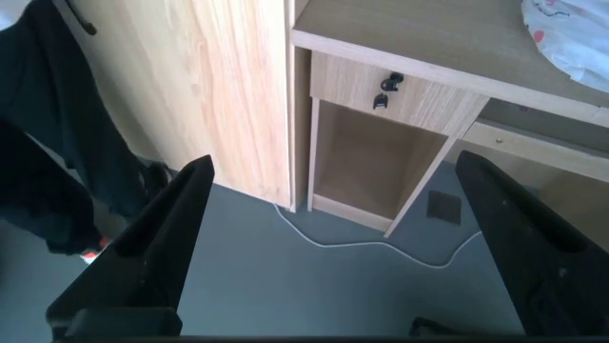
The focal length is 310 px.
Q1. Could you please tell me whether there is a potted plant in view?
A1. No, there isn't.

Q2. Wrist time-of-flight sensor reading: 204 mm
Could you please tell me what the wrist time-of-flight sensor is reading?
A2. The wrist time-of-flight sensor is reading 204 mm.

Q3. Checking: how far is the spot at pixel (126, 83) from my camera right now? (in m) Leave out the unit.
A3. 0.760

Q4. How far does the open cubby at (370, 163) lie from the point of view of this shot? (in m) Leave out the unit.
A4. 1.050

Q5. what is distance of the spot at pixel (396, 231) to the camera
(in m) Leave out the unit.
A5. 1.046

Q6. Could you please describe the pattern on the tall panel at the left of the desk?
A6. Light wood grain

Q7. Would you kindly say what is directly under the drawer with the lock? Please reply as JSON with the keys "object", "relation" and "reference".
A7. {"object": "open compartment", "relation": "under", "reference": "drawer"}

